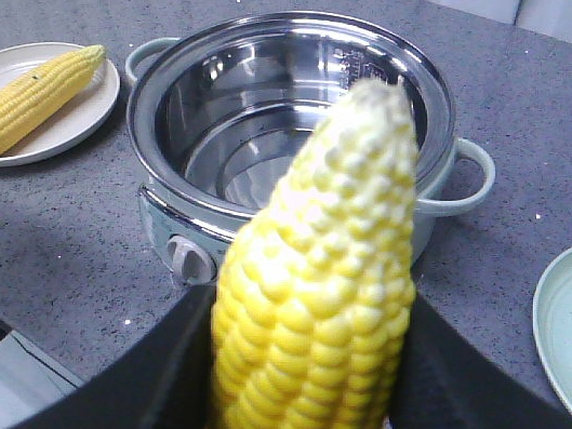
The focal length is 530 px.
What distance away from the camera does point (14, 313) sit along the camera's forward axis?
44.3 centimetres

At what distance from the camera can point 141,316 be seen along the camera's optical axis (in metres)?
0.44

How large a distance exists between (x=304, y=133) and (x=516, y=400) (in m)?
0.45

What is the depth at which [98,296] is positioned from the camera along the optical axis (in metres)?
0.45

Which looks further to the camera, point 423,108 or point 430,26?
point 430,26

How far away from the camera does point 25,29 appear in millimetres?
705

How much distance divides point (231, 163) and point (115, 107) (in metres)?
0.19

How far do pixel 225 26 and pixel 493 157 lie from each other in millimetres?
296

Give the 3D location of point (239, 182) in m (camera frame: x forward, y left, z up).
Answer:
(0.487, 0.042, 0.030)

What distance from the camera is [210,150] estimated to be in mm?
487

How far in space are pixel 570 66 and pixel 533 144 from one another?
0.517ft

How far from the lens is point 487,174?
36.0 centimetres

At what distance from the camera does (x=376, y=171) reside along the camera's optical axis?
9.1 centimetres

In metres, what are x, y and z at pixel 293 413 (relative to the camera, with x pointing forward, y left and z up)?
(0.099, -0.001, -0.036)

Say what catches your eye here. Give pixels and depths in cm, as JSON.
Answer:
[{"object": "white plate", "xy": [87, 111], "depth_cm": 58.7}]

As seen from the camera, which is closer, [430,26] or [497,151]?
[497,151]

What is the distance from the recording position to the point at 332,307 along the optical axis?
0.09 m

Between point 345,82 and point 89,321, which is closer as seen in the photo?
point 89,321
